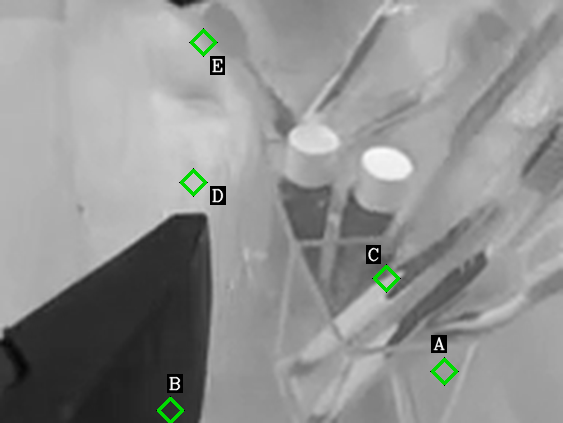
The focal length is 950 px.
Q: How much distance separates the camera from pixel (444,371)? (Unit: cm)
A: Roughly 45.2 cm.
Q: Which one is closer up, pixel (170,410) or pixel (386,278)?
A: Pixel (170,410).
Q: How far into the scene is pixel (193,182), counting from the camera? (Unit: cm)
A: Roughly 52.7 cm.
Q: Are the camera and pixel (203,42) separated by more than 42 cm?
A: Yes.
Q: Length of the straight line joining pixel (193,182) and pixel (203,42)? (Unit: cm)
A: Roughly 14.2 cm.
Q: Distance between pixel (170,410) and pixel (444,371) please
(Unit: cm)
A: Roughly 37.9 cm.
